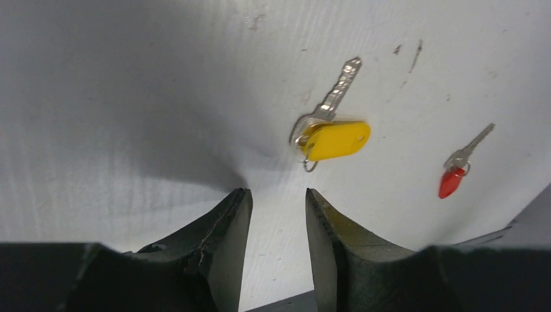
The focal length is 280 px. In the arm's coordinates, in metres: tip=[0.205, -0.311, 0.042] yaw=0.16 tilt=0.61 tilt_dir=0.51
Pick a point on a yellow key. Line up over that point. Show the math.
Yellow key: pixel (333, 138)
Spot straight below the gripper: (274, 191)
Gap right in the picture ≈ 0.030 m
Gap up in the picture ≈ 0.028 m
Picture right, in the arm's axes = (cos(yaw), sin(yaw)) = (cos(0.16), sin(0.16)) = (0.987, 0.159)
Picture up, in the arm's axes = (-sin(yaw), cos(yaw)) = (-0.159, 0.987)
Move = gap right · picture right + gap up · picture up = 0.030 · (0.987, 0.159) + 0.028 · (-0.159, 0.987) = (0.025, 0.032) m
New position = tip + move = (0.205, -0.311) + (0.025, 0.032) = (0.230, -0.279) m
Distance to move = √(0.025² + 0.032²) = 0.041 m
Lined up already (within 0.02 m)? 0.041 ≥ 0.02, so no
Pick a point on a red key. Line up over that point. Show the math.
Red key: pixel (453, 177)
Spot straight below the gripper: (274, 191)
Gap right in the picture ≈ 0.173 m
Gap up in the picture ≈ -0.059 m, after correcting for the viewing angle (in raw pixels, the point is above the landing spot)
Picture right, in the arm's axes = (cos(yaw), sin(yaw)) = (cos(0.16), sin(0.16)) = (0.987, 0.159)
Picture up, in the arm's axes = (-sin(yaw), cos(yaw)) = (-0.159, 0.987)
Move = gap right · picture right + gap up · picture up = 0.173 · (0.987, 0.159) + (-0.059) · (-0.159, 0.987) = (0.180, -0.031) m
New position = tip + move = (0.205, -0.311) + (0.180, -0.031) = (0.385, -0.342) m
Distance to move = √(0.180² + (-0.031)²) = 0.183 m
Lined up already (within 0.02 m)? 0.183 ≥ 0.02, so no
